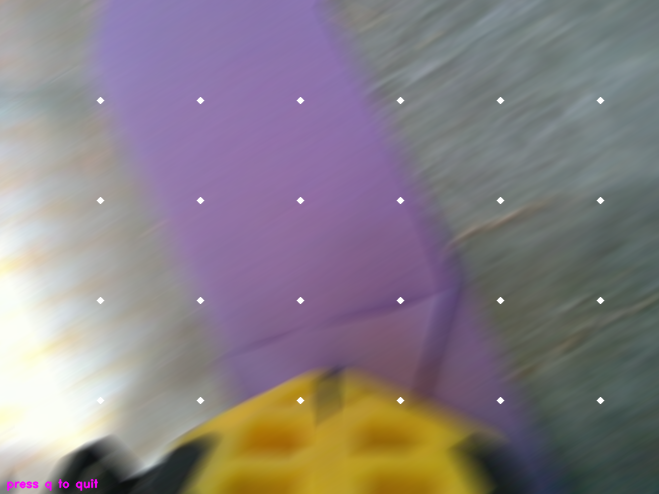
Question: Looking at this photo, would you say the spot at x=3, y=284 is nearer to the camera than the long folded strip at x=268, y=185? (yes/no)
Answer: no

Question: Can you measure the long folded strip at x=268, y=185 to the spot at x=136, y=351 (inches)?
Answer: Just about 7.3 inches.

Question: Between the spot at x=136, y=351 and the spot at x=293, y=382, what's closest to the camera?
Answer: It's the spot at x=293, y=382.

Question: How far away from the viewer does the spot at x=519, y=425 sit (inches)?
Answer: 2.4 inches from the camera.

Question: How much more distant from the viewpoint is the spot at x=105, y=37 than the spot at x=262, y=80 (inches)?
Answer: It's 1.8 inches deeper.

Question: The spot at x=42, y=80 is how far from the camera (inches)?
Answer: About 7.5 inches.

